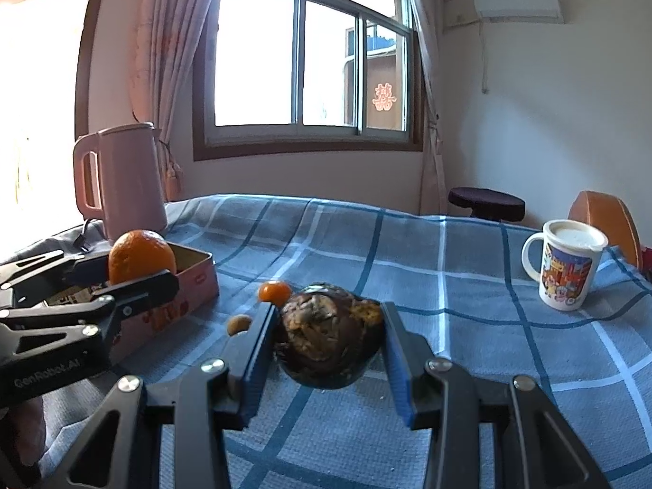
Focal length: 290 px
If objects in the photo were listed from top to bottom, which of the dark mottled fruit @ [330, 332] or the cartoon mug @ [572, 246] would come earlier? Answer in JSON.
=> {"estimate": "the cartoon mug"}
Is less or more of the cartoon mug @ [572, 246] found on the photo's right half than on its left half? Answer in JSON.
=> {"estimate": "more"}
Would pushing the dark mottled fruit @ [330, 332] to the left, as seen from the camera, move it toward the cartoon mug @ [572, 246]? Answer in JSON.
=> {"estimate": "no"}
